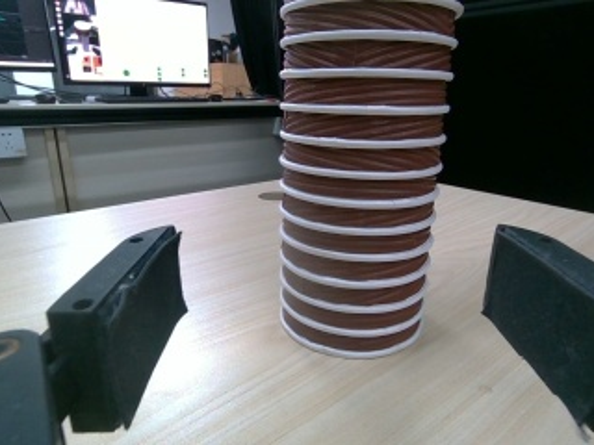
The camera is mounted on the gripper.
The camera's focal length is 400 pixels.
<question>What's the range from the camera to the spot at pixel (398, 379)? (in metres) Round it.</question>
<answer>0.20 m</answer>
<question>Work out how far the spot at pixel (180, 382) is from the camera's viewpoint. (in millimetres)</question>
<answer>194 mm</answer>
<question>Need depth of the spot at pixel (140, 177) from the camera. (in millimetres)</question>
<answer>1476 mm</answer>
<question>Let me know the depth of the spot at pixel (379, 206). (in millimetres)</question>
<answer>187 mm</answer>
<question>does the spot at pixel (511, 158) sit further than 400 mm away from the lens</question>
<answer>Yes</answer>
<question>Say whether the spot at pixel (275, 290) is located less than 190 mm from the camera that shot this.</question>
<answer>No</answer>
